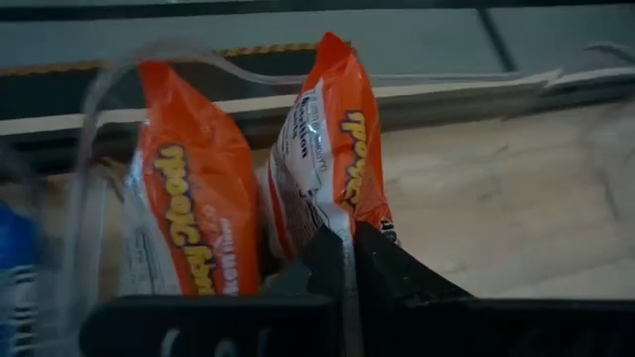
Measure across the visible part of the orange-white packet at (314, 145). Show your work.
Physical span ≈ 4.1 cm
Edges: (271, 151), (379, 136)
Apparent span = √((379 - 271)² + (151 - 136)²) = 109 px
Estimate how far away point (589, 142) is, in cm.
27.9
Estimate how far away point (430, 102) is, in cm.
24.3
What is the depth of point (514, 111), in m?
0.271
